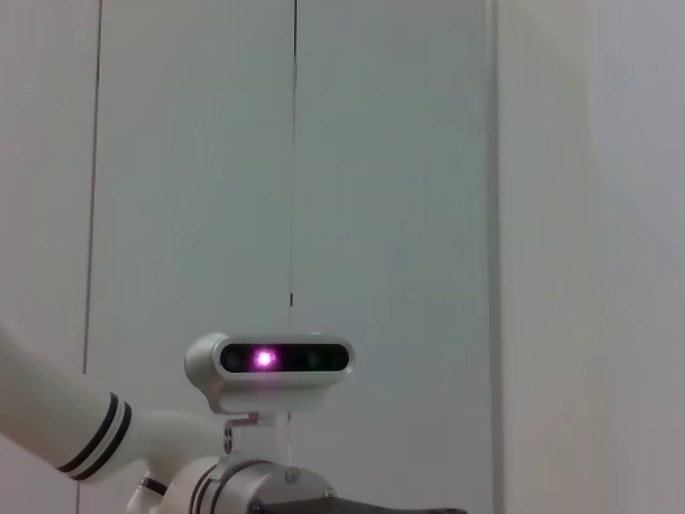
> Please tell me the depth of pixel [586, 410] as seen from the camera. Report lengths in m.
Maybe 1.00 m.
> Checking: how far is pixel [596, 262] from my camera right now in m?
I'd estimate 0.97 m.
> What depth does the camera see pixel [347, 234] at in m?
Pixel [347, 234] sits about 1.29 m away.
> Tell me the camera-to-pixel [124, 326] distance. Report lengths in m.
Close to 1.26 m.
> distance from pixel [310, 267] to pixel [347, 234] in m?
About 0.08 m, straight-line.
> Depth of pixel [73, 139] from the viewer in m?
It's roughly 1.28 m from the lens.
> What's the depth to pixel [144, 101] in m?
Estimated at 1.29 m.
